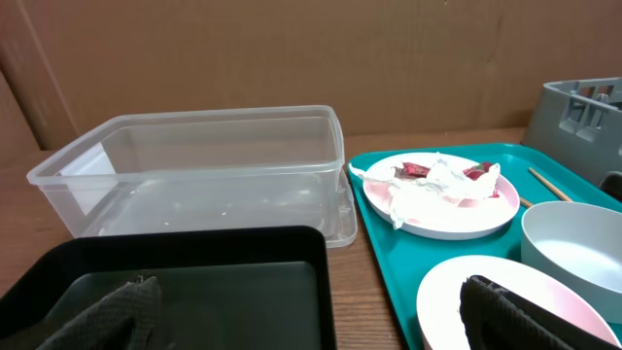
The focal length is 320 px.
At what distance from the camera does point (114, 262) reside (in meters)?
0.323

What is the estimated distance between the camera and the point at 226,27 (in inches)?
20.63

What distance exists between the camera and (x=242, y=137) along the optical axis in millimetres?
459

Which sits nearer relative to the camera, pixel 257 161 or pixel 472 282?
pixel 472 282

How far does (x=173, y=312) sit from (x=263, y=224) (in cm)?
11.3

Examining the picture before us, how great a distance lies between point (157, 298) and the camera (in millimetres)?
95

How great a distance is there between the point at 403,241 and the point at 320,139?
0.631 ft

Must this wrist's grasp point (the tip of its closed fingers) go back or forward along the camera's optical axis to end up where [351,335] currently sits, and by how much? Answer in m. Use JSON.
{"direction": "forward", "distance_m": 0.162}

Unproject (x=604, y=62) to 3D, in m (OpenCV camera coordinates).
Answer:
(0.525, -0.205, 0.563)

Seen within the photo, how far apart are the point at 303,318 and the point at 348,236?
4.32 inches

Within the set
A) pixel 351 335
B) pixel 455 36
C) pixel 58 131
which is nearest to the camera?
pixel 351 335

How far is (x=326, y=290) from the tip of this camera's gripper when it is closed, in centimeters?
18.4

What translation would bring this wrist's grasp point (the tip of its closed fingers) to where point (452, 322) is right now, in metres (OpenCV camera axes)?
(0.111, 0.081, 0.151)

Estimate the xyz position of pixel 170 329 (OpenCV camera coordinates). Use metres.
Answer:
(-0.121, 0.130, 0.266)

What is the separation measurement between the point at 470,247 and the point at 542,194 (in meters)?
0.161

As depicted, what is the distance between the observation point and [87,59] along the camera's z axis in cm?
55.4

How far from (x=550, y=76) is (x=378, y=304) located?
56.2 cm

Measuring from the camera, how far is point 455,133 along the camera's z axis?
1.990 feet

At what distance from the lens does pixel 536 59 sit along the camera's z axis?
21.95 inches

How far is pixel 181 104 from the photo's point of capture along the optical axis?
23.35 inches

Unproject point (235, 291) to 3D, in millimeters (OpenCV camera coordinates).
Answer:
(-73, 109, 299)

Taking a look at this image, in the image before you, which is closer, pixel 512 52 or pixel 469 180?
pixel 469 180

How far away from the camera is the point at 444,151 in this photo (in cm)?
50.9

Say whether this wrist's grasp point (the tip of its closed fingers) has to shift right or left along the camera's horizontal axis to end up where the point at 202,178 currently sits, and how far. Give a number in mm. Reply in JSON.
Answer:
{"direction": "left", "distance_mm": 103}

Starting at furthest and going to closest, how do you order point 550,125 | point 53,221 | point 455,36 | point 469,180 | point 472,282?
point 455,36, point 550,125, point 53,221, point 469,180, point 472,282

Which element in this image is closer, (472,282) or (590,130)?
(472,282)

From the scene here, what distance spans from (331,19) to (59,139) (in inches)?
23.01
